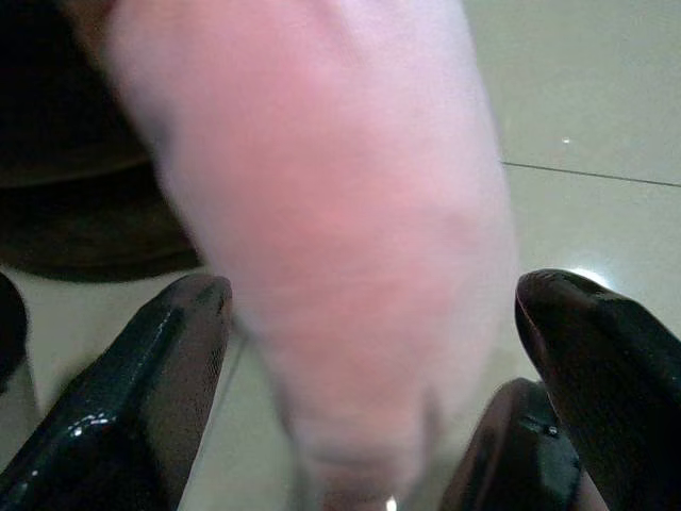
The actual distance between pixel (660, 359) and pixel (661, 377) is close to 0.3 centimetres.
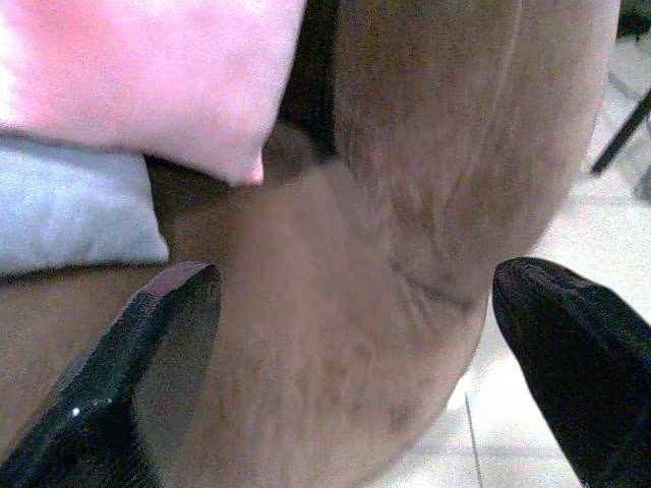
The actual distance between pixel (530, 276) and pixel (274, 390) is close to 30.2 centimetres.
